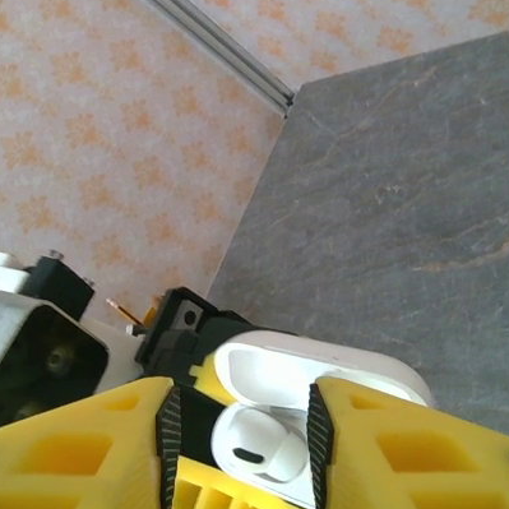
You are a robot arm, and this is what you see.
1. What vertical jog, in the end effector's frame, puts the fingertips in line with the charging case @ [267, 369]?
The up/down move of the end effector in its own frame that lines it up with the charging case @ [267, 369] is 2.5 cm down.
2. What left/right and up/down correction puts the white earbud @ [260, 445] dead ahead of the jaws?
0.4 cm to the right and 3.8 cm down should do it.
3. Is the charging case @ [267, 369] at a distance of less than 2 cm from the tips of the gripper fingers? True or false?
false
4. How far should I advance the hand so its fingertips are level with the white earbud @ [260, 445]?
Still 2.1 cm.
